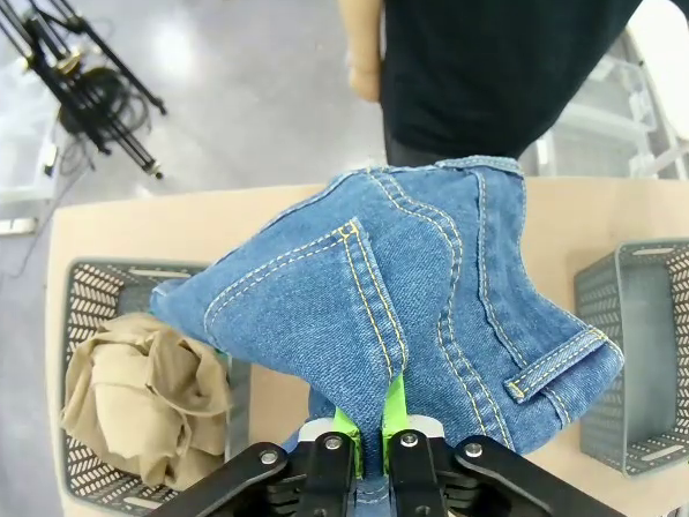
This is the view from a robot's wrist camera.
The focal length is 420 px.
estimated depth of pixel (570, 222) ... 0.563 m
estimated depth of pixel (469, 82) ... 0.523 m
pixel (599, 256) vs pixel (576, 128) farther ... pixel (576, 128)
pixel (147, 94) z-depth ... 1.406 m
